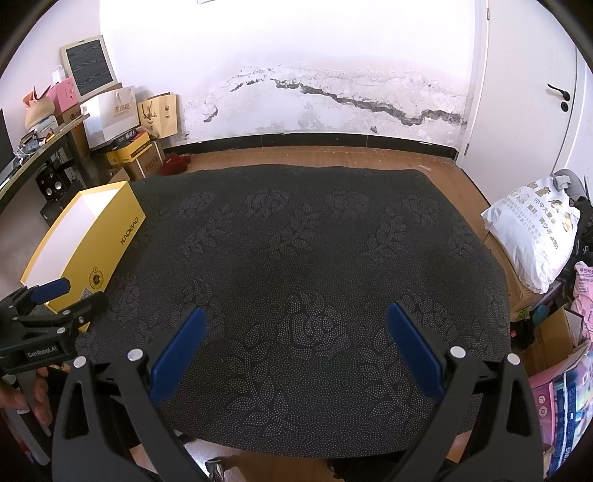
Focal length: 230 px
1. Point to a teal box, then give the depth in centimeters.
I can't find the teal box in this picture.
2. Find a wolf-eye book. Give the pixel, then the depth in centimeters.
I'd need a view that shows the wolf-eye book, and this one doesn't.
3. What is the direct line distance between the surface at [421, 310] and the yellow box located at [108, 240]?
~55.5 cm
